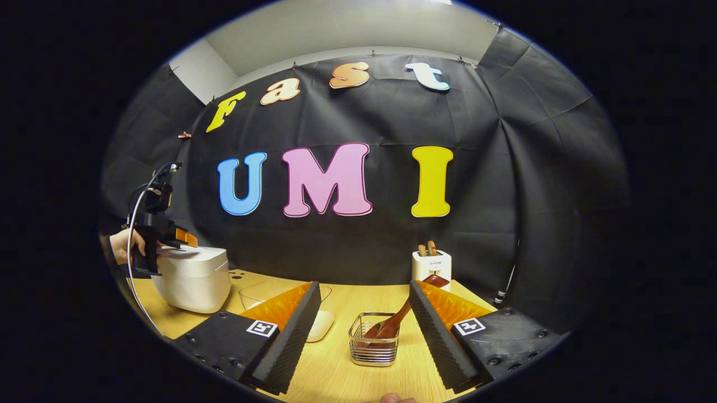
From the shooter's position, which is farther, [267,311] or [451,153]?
[451,153]

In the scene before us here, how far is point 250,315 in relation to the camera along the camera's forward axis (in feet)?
0.239

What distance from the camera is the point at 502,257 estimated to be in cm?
55.1

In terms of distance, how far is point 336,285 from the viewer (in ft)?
2.410

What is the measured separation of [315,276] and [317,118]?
0.785m

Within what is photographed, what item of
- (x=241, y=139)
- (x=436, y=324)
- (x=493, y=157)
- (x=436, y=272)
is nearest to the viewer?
(x=436, y=324)

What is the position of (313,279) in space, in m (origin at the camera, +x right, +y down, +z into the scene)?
(-0.216, 0.372, 0.735)

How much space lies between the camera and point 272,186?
68.8 centimetres

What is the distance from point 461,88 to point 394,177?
0.673 meters

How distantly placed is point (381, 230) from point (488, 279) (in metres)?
0.555

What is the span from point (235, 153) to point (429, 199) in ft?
2.998

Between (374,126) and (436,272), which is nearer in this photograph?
(436,272)

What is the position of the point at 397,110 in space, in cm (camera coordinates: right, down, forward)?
(15.7, -46.2, 63.9)

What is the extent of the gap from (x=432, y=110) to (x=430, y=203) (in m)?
0.463

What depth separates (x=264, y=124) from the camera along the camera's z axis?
67.2cm

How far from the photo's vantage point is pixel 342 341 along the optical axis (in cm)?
28.3

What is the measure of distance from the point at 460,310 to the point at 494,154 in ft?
2.568

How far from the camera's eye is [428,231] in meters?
0.673

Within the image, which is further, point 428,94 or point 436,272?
point 428,94

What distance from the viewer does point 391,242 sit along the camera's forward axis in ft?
2.258

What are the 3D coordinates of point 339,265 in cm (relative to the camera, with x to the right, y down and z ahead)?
(-8.9, 27.9, 71.8)

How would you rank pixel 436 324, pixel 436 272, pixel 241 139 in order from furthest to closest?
pixel 241 139 > pixel 436 272 > pixel 436 324

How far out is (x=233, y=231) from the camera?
2.340ft
